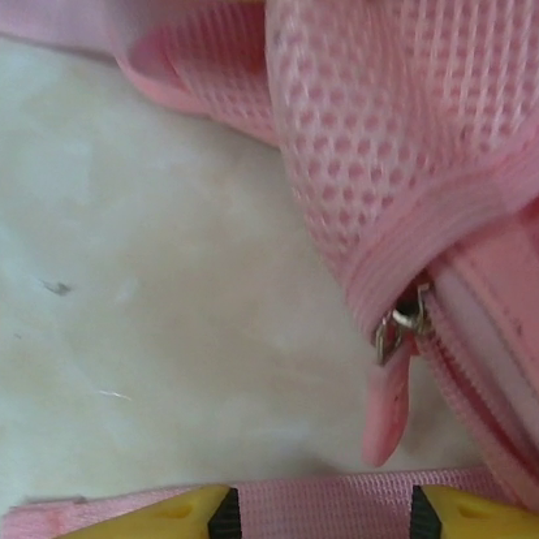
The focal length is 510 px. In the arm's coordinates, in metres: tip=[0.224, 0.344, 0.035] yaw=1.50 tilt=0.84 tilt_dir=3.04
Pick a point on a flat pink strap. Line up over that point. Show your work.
Flat pink strap: pixel (318, 514)
Going straight down, the gripper lands at: (323, 514)
Error right in the picture ~ -0.001 m
Error up in the picture ~ 0.000 m
Picture right, in the arm's axes = (cos(yaw), sin(yaw)) = (cos(1.50), sin(1.50)) = (0.071, 0.997)
Picture up, in the arm's axes = (-sin(yaw), cos(yaw)) = (-0.997, 0.071)
Move = error right * picture right + error up * picture up = -0.001 * (0.071, 0.997) + 0.000 * (-0.997, 0.071) = (0.000, -0.001) m
Goal = tip + move = (0.224, 0.344) + (0.000, -0.001) = (0.224, 0.343) m
Length of the move = sqrt(0.000**2 + (-0.001)**2) = 0.001 m
Lined up before the move (within 0.02 m)? 0.001 < 0.02, so yes
